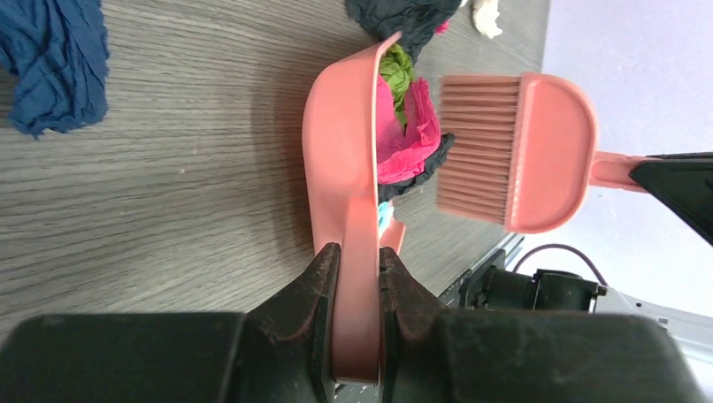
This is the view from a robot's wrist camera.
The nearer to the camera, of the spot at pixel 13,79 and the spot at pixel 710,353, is the spot at pixel 13,79.
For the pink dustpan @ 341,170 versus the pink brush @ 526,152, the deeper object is the pink brush.
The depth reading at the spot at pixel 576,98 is 0.244 m.
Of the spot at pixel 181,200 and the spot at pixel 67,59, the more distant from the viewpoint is the spot at pixel 181,200.
